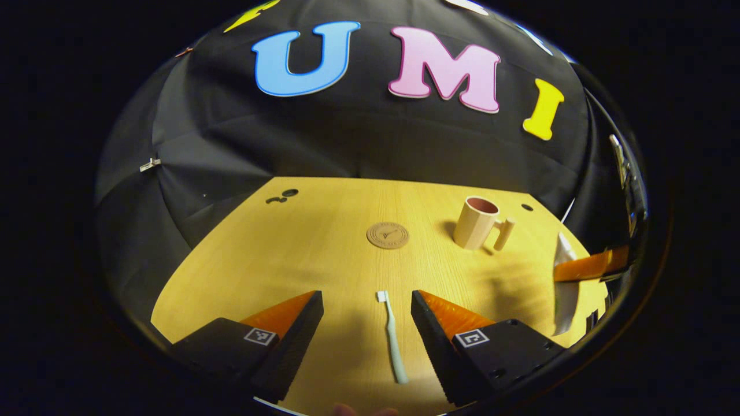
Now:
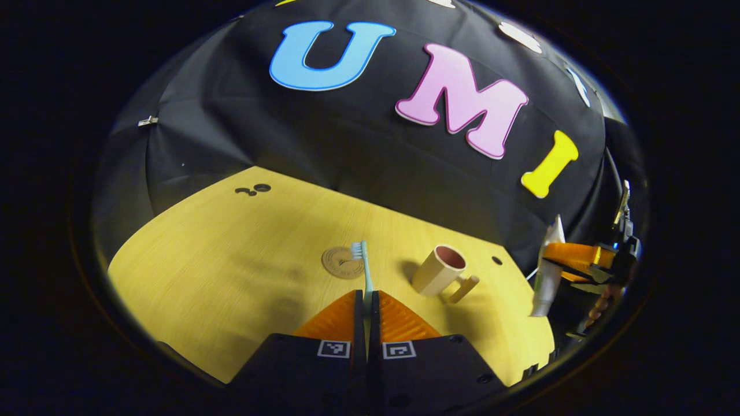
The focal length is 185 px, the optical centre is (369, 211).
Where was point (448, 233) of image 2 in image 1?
[474, 190]
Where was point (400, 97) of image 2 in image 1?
[389, 79]
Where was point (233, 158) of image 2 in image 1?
[251, 175]
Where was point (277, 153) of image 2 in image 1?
[293, 158]
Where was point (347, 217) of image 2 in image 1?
[378, 197]
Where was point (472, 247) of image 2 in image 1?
[499, 197]
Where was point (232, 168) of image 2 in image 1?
[254, 185]
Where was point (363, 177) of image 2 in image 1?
[380, 158]
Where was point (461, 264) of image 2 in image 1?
[494, 210]
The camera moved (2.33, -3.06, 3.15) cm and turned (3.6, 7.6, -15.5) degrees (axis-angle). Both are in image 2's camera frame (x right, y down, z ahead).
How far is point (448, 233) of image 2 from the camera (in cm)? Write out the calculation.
Same point in image 1: (474, 190)
Lens distortion: too large to triangulate
Depth ~ 59.5 cm
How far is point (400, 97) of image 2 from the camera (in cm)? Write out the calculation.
Same point in image 1: (389, 79)
Lens distortion: too large to triangulate
Depth ~ 36.5 cm
